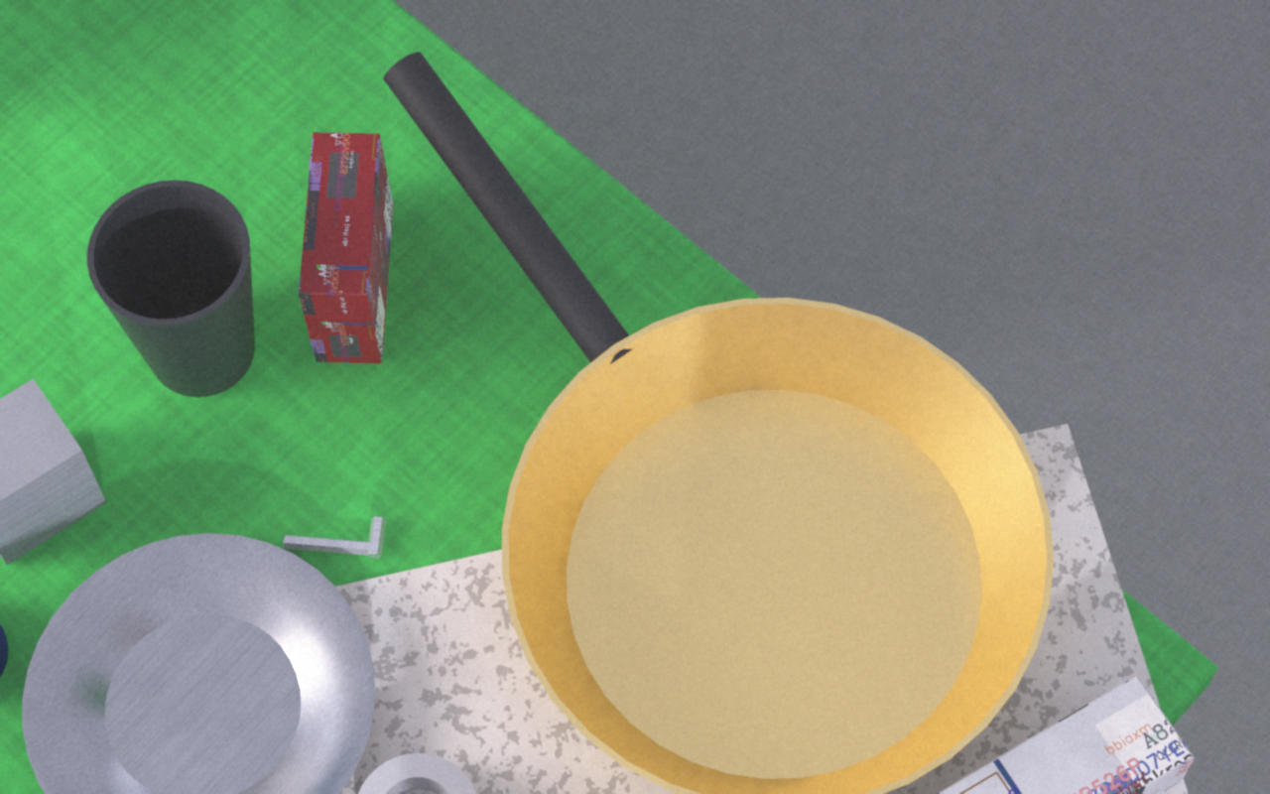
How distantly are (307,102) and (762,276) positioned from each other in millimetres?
685

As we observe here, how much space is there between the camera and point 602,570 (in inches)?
51.06

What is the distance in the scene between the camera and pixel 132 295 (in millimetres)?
1314

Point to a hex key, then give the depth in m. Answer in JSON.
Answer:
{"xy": [340, 544], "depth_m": 1.303}

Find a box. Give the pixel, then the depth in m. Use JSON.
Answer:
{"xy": [346, 247], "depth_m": 1.290}

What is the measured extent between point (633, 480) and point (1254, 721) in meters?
0.735

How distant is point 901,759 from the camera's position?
123.8 cm

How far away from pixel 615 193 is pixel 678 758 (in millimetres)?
286

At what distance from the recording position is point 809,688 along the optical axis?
1.273 m

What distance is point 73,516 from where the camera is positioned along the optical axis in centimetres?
131.0

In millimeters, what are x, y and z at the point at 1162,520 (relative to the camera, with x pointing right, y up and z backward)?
(357, -84, -1960)

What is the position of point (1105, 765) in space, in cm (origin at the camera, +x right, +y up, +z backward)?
(19.9, -15.6, -122.3)

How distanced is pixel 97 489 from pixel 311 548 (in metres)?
0.100

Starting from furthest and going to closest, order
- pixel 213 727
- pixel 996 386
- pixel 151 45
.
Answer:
pixel 996 386, pixel 151 45, pixel 213 727

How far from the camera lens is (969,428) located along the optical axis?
129.6 centimetres

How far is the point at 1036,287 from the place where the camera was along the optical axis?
6.674ft

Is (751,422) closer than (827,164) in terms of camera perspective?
Yes

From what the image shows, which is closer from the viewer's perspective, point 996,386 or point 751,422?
point 751,422

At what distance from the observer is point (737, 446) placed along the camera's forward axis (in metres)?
1.321
